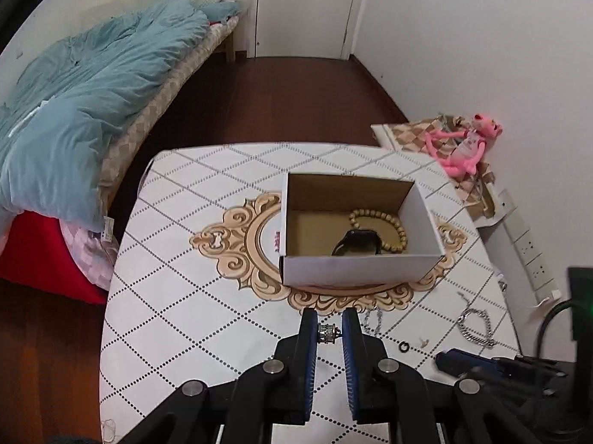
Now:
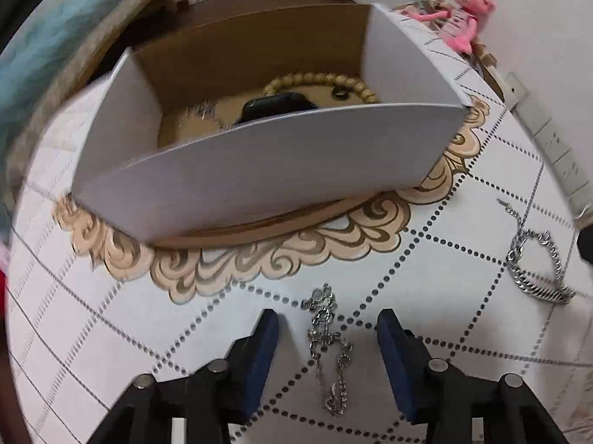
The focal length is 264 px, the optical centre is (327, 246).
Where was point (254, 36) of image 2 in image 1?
[355, 187]
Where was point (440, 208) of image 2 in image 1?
[427, 294]
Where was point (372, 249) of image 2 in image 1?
[395, 308]
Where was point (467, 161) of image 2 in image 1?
[445, 272]
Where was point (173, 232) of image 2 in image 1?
[305, 285]
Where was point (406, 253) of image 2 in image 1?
[409, 312]
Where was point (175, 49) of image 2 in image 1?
[314, 180]
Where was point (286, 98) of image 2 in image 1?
[367, 233]
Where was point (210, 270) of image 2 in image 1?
[324, 304]
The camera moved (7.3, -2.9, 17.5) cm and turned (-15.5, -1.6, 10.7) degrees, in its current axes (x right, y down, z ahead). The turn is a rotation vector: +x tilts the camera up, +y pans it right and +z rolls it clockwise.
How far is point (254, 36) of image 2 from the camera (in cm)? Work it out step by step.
In image 1: (355, 187)
Lens distortion: too large to triangulate
Depth ≈ 13.3 cm
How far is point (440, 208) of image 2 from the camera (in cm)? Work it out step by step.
In image 1: (427, 294)
Lens distortion: too large to triangulate
Depth ≈ 15.2 cm
